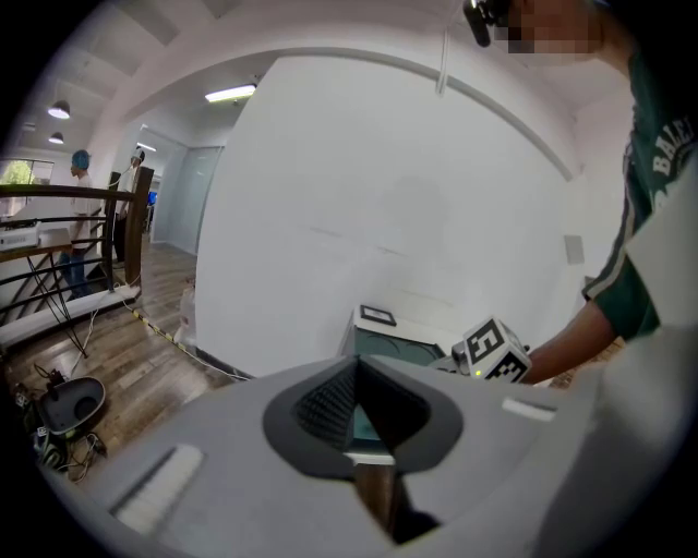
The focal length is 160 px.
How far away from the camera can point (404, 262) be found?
0.710m

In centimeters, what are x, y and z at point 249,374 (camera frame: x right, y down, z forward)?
(-63.3, 60.9, 84.3)

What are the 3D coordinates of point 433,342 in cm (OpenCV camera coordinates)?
(33.9, 26.9, 60.6)

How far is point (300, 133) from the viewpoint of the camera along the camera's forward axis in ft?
2.016

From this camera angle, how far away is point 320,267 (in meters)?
0.723

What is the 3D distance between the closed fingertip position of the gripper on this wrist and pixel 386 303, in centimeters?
65.6

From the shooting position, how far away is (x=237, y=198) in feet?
2.210

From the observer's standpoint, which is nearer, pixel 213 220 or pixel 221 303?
pixel 213 220

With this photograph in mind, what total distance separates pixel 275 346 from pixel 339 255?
0.591m

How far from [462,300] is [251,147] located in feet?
4.334

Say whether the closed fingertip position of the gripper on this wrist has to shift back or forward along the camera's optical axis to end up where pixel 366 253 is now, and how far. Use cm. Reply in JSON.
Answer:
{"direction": "forward", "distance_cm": 59.8}

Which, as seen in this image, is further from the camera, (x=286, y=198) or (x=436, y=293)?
(x=436, y=293)

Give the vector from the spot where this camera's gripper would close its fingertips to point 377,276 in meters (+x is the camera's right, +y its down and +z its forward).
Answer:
(0.113, -0.057, 0.613)

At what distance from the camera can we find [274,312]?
765 millimetres

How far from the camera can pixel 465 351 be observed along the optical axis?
203 mm

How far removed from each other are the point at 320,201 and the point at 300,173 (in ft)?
0.537

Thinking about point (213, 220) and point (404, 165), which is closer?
point (404, 165)

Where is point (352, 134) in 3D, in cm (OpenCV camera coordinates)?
(1.0, -65.5, 61.4)

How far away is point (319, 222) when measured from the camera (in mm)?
690

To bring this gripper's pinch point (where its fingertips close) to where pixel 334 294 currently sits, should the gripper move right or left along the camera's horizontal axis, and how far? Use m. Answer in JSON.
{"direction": "left", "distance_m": 0.083}

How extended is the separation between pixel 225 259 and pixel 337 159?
737 millimetres

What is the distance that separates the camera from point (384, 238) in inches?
27.34

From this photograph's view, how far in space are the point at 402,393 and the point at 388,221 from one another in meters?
0.700

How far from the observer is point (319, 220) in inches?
27.08

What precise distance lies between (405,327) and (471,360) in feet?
1.679
